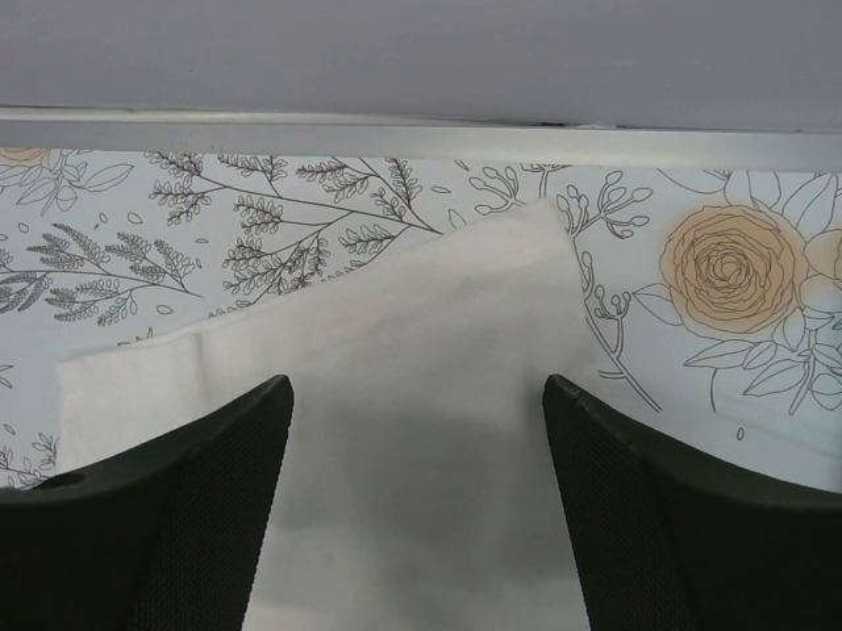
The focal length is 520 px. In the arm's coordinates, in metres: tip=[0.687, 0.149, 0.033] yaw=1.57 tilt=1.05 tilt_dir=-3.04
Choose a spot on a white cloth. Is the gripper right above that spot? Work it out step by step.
White cloth: pixel (419, 518)
Spot straight below the gripper: (423, 389)
Offset right in the image ≈ -0.002 m
Offset up in the image ≈ -0.039 m
Image right, in the arm's axes = (cos(yaw), sin(yaw)) = (cos(1.57), sin(1.57)) = (0.001, 1.000)
Image up, in the arm's axes = (-sin(yaw), cos(yaw)) = (-1.000, 0.001)
Move = offset right × image right + offset up × image up = -0.002 × (0.001, 1.000) + (-0.039) × (-1.000, 0.001) = (0.039, -0.002) m
Goal = tip + move = (0.687, 0.149) + (0.039, -0.002) = (0.726, 0.147) m
Length of the move = √(0.039² + (-0.002)²) = 0.039 m
Lined up (within 0.02 m)? 0.039 ≥ 0.02, so no
